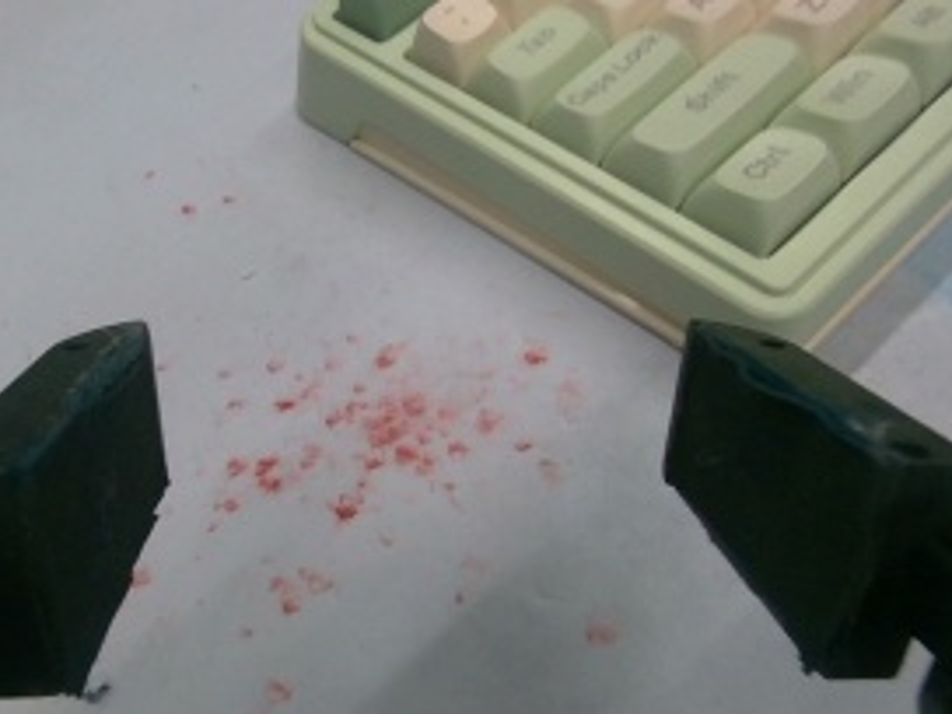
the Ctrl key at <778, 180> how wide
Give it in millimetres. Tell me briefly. The Ctrl key at <778, 180> has a width of 17 millimetres.
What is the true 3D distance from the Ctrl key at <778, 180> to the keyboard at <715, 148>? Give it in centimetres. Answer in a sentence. The actual distance between the Ctrl key at <778, 180> and the keyboard at <715, 148> is close to 1.4 centimetres.
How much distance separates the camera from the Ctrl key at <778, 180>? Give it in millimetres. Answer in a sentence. The Ctrl key at <778, 180> has a depth from the camera of 131 millimetres.
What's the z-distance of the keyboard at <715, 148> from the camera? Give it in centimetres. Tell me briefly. The keyboard at <715, 148> is at a depth of 13.9 centimetres.
